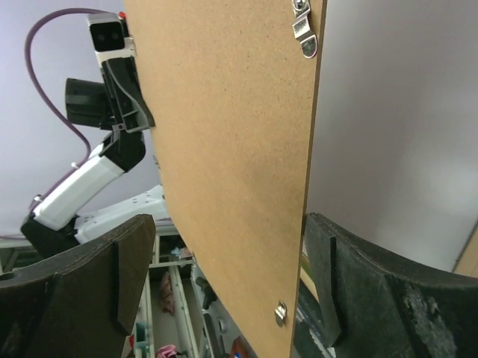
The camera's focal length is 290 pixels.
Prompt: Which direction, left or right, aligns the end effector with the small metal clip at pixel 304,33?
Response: right

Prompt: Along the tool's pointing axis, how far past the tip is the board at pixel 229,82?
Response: 6.8 cm

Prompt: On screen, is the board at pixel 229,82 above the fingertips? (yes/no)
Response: yes

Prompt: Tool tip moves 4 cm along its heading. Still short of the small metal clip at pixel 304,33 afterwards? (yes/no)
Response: no

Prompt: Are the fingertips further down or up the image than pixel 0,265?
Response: up

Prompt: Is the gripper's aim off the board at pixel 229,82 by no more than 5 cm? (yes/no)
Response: yes

